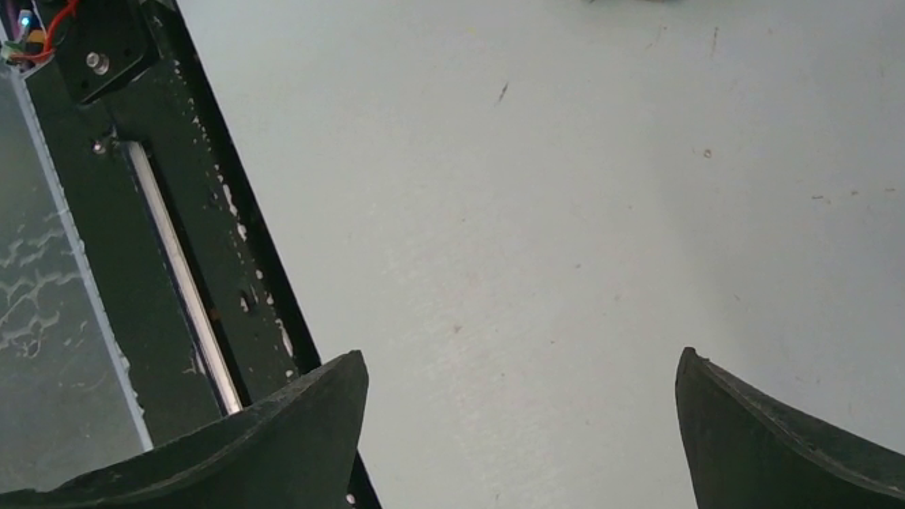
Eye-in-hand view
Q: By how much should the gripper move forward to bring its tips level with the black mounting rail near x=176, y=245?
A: Approx. 184 millimetres
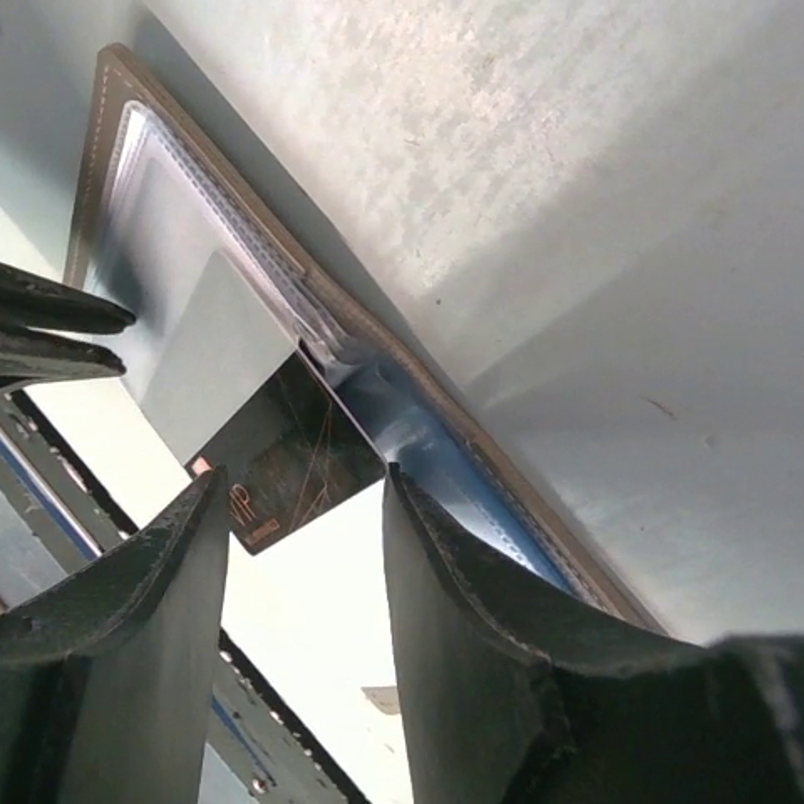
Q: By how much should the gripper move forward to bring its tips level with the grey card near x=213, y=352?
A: Approx. 31 millimetres
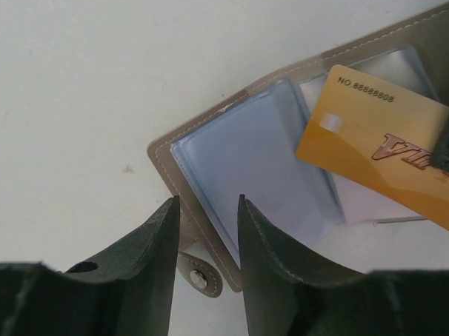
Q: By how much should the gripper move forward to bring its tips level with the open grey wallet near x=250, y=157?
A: Approx. 26 millimetres
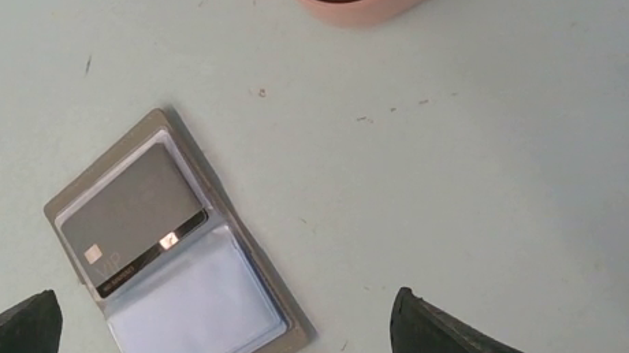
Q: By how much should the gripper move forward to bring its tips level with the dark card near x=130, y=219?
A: Approx. 144 millimetres
